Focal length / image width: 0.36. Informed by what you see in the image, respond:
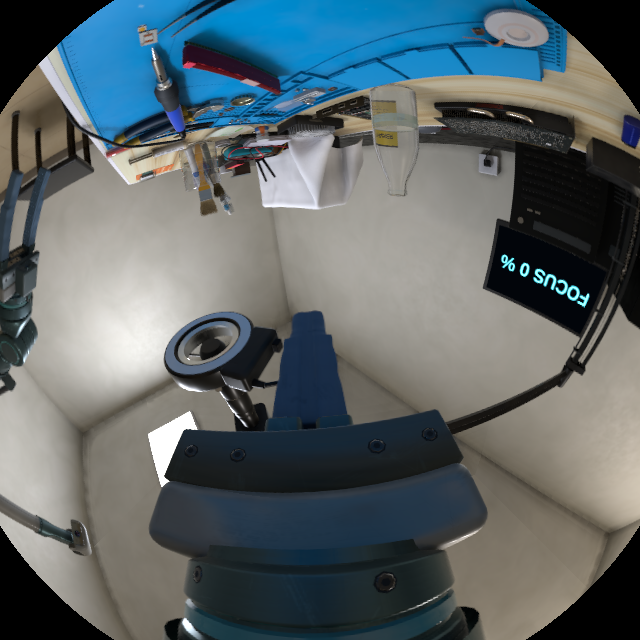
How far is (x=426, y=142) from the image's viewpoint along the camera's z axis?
28.72 inches

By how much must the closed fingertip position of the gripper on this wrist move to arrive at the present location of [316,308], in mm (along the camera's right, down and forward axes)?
(-26, -113, 2057)

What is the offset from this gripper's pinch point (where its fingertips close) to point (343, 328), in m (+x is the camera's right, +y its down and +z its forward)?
(0.214, 0.073, 1.837)

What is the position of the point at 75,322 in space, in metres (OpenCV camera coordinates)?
(-2.107, 0.022, 1.165)

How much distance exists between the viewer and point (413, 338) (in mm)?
1405

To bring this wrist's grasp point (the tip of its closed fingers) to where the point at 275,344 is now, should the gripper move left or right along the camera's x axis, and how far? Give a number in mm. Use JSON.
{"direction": "left", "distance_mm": 21}

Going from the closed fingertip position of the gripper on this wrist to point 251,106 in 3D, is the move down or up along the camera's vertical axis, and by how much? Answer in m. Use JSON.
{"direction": "up", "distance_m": 0.295}

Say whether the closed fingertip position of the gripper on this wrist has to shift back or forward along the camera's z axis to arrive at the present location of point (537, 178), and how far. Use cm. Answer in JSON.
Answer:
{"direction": "forward", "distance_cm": 8.6}

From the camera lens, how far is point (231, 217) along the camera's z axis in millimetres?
1836

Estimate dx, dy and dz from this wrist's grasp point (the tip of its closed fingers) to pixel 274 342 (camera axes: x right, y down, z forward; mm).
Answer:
(-22, 14, -18)

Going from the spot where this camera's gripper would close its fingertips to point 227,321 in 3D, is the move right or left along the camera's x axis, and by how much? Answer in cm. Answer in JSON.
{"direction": "left", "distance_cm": 6.5}

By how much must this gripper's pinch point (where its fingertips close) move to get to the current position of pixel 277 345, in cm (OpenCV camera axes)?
(-2.0, 1.5, -1.9)

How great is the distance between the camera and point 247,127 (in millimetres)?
314

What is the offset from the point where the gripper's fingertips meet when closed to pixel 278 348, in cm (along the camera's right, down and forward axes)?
(-1.9, 1.8, -1.8)

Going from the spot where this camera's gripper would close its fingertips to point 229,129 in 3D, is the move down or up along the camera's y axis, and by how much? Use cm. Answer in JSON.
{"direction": "up", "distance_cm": 35.4}

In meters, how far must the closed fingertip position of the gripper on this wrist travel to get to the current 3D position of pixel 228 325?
0.06

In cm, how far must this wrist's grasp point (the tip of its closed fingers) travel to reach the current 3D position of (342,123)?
43.3
